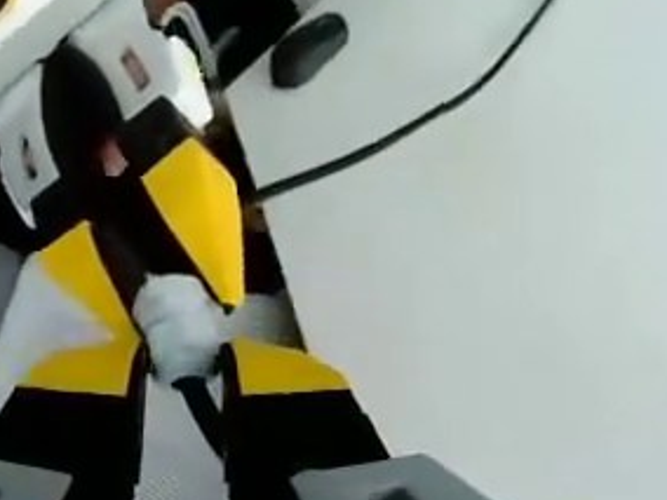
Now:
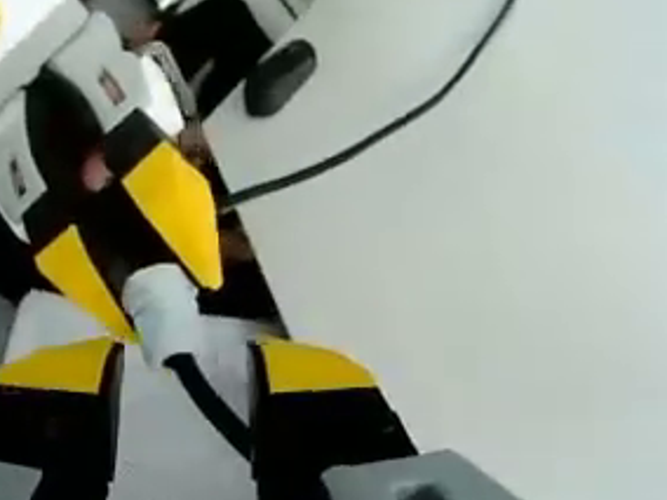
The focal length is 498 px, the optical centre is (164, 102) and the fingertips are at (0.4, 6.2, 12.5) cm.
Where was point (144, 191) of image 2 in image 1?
[164, 192]
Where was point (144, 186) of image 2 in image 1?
[165, 186]
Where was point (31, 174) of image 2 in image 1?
[43, 157]
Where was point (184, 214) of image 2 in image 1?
[206, 221]
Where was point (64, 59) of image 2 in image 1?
[85, 34]
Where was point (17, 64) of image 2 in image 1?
[34, 37]
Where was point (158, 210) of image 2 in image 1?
[179, 214]
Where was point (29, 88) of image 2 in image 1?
[46, 61]
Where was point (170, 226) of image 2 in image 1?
[190, 234]
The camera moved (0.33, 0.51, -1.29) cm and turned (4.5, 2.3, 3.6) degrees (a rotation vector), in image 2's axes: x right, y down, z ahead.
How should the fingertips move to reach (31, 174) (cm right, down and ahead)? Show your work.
Same point in image 1: (43, 157)
Lens distortion: too large to triangulate
Depth by eye ≈ 19.0 cm
Right of the camera ≈ -5.2 cm
Down from the camera ≈ 2.9 cm
Offset = (right, down, depth) - fingertips = (-5.2, 2.9, 19.0) - (0.4, 6.2, 12.5) = (-5.6, -3.3, 6.5) cm
Between the fingers? no
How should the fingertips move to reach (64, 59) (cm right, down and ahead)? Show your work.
Same point in image 1: (85, 34)
Lens distortion: too large to triangulate
Depth by eye ≈ 20.5 cm
Right of the camera = (x - centre x) × depth / focal length = (64 - 164) × 20.5 / 498 = -4.1 cm
Down from the camera = (y - centre y) × depth / focal length = (59 - 102) × 20.5 / 498 = -1.8 cm
Offset = (right, down, depth) - fingertips = (-4.1, -1.8, 20.5) - (0.4, 6.2, 12.5) = (-4.5, -8.0, 8.0) cm
Between the fingers? no
